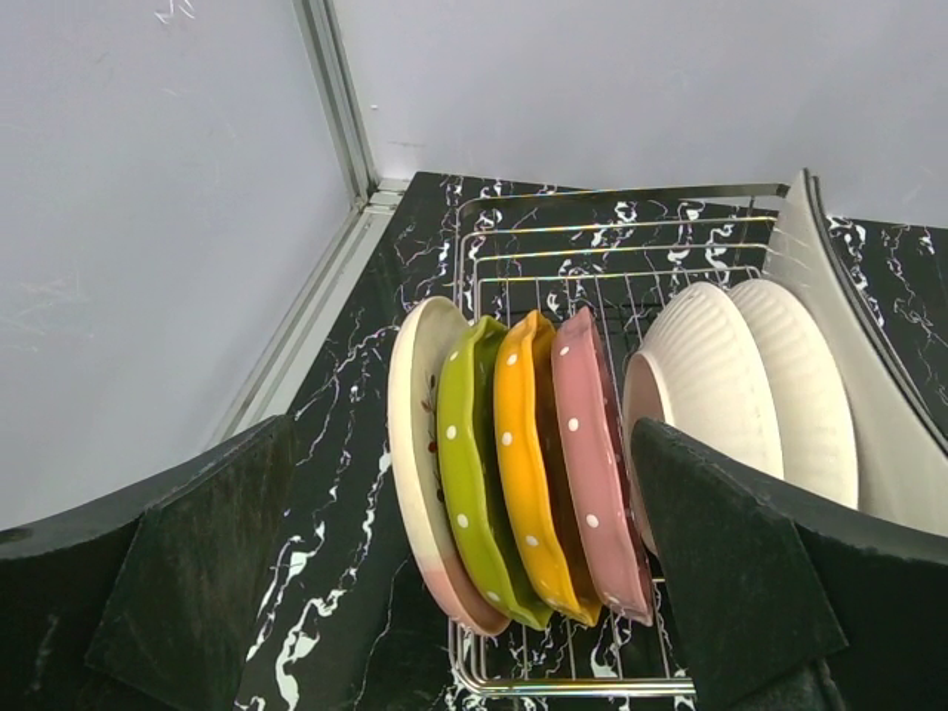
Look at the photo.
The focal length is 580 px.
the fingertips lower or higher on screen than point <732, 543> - higher
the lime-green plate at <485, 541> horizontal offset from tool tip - 6 millimeters to the right
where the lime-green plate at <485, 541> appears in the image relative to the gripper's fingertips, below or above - below
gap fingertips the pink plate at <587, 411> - 150 millimeters
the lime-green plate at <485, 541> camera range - 283 millimeters
